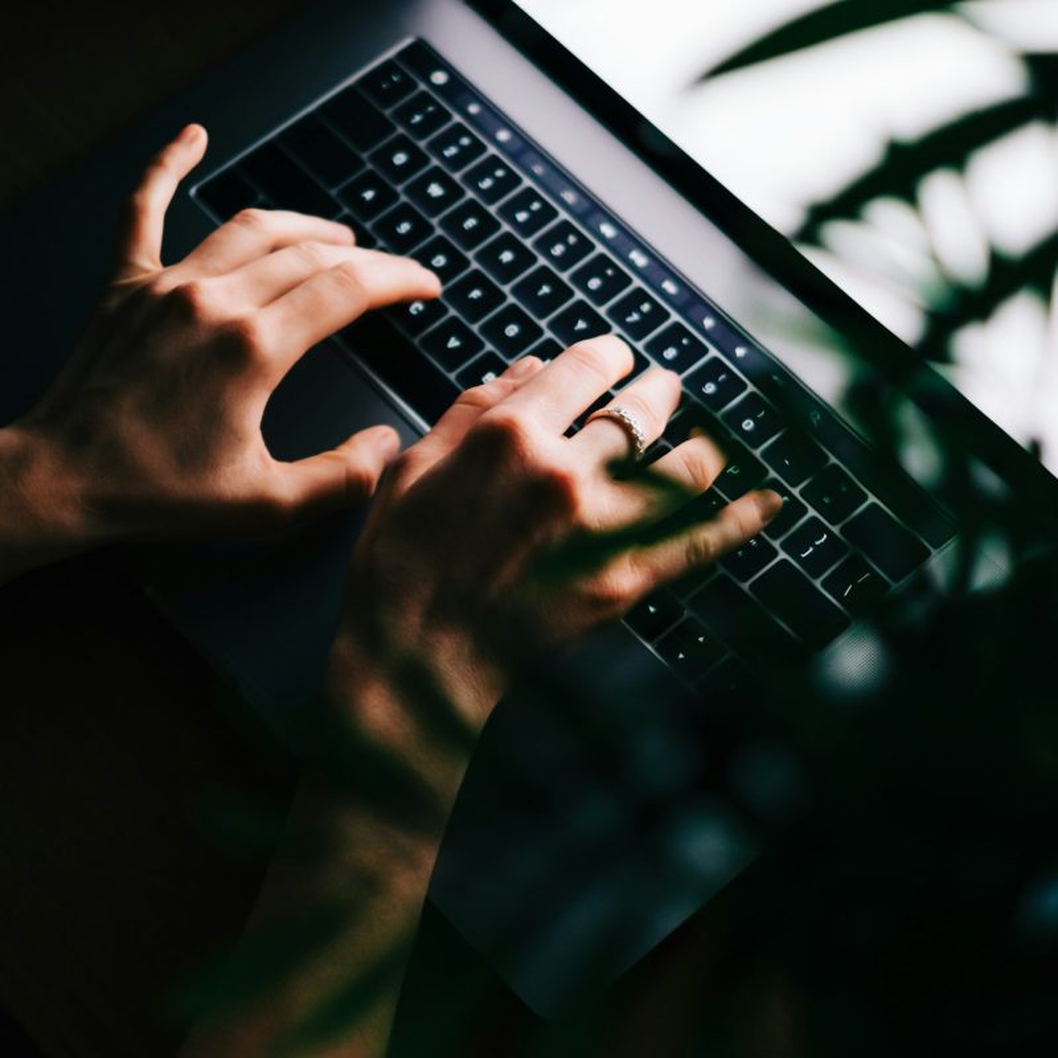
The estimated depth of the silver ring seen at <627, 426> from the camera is 60.1 centimetres.
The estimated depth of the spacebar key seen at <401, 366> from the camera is 64.3 centimetres.
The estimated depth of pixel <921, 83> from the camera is 60.2 centimetres.
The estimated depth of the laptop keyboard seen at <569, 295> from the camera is 63.9 centimetres.
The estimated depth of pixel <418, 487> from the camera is 59.6 centimetres.
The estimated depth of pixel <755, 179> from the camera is 63.1 centimetres.
